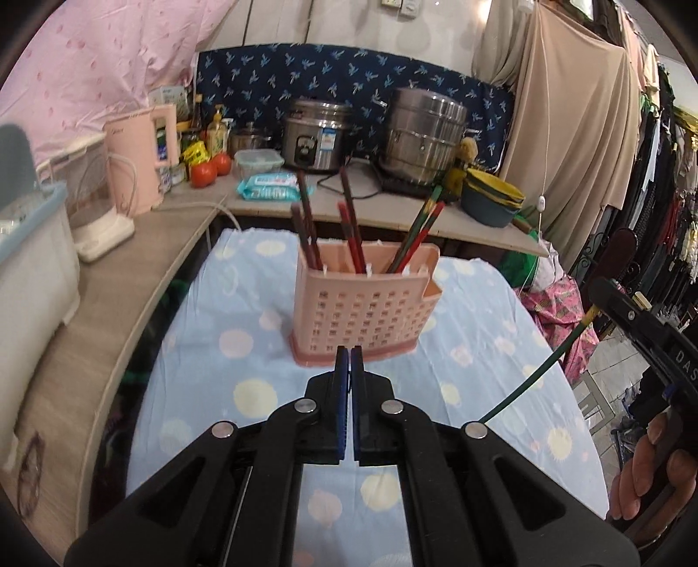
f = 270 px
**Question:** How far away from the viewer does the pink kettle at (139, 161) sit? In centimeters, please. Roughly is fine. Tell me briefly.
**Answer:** It's 41 centimetres away.

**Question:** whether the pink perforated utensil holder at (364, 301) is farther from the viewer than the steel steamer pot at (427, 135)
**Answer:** nope

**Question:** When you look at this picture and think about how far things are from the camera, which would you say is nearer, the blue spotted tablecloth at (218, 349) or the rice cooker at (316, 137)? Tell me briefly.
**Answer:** The nearer one is the blue spotted tablecloth.

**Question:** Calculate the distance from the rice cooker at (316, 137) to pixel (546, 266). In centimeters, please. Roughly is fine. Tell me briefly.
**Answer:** roughly 102 centimetres

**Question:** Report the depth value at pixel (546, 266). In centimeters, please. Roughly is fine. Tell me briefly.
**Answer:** Pixel (546, 266) sits about 90 centimetres away.

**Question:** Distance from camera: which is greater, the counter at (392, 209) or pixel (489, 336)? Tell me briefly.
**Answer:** My answer is the counter at (392, 209).

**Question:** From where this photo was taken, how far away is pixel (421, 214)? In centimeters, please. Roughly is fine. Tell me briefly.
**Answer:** 32 centimetres.

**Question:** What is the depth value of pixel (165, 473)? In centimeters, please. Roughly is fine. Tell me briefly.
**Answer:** 4 centimetres, roughly.

